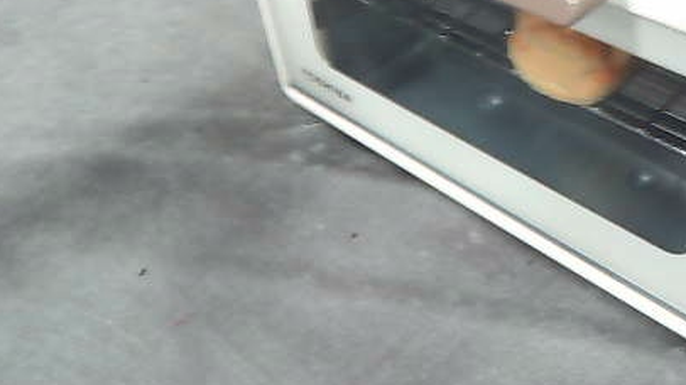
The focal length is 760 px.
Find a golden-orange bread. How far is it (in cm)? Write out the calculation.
Location: (571, 68)
Edge pixels: (509, 42), (617, 85)
Size in pixels = √((617 − 509)² + (85 − 42)²) = 116 px
Real size ≈ 5.2 cm
Depth = focal length × real size / size in pixels = 760 × 5.2 / 116 = 34.1 cm
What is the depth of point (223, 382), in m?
0.391
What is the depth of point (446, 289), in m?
0.407
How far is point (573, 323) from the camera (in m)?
0.384
